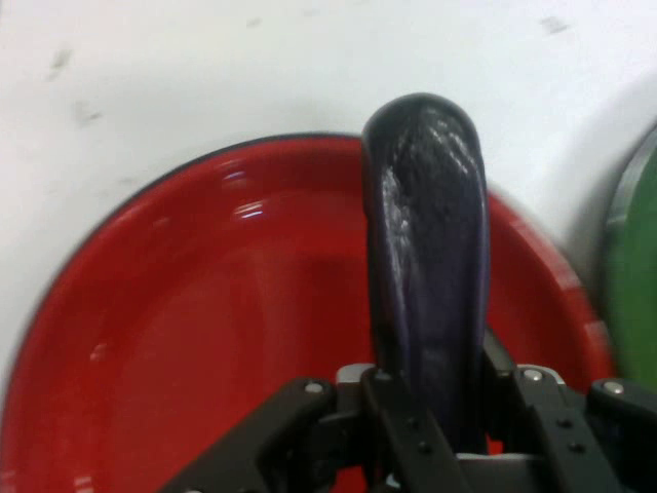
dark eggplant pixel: column 428, row 247
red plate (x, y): column 205, row 339
